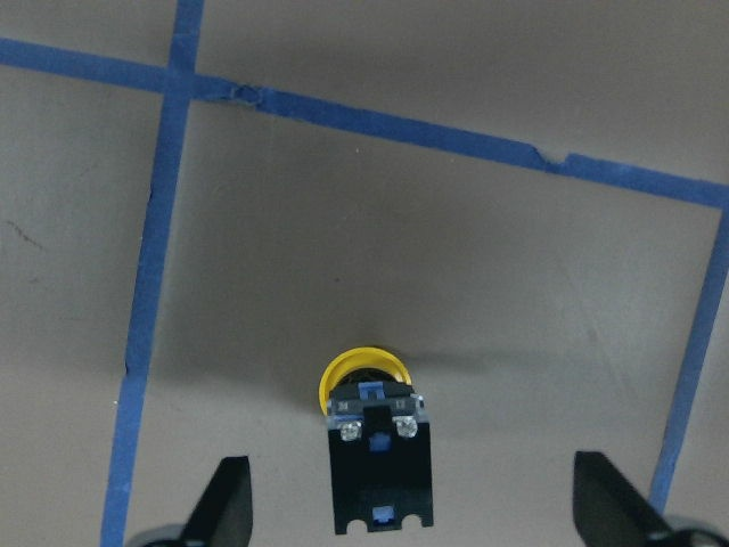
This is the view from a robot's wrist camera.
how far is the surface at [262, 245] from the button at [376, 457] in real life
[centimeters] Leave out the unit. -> 10.1
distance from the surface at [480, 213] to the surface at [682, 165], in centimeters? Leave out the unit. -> 9.0
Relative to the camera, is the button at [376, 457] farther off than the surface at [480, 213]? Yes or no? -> no
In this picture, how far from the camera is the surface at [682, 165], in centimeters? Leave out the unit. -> 22.5
